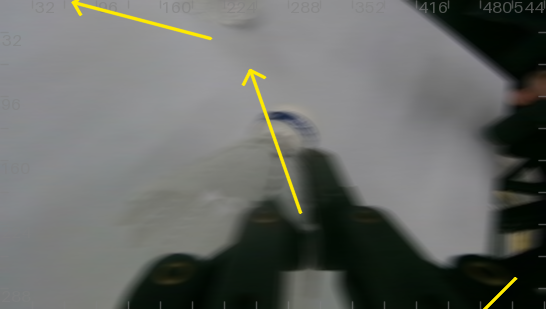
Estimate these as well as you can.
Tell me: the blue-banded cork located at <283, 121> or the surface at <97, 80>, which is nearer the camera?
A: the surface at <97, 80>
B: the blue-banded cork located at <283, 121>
B
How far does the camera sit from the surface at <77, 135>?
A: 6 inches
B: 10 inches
A
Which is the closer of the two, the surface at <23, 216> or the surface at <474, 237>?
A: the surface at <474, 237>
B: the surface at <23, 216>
B
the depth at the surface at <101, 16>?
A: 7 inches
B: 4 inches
A
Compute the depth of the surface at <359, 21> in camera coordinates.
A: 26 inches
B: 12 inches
B
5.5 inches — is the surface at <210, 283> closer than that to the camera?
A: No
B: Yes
B
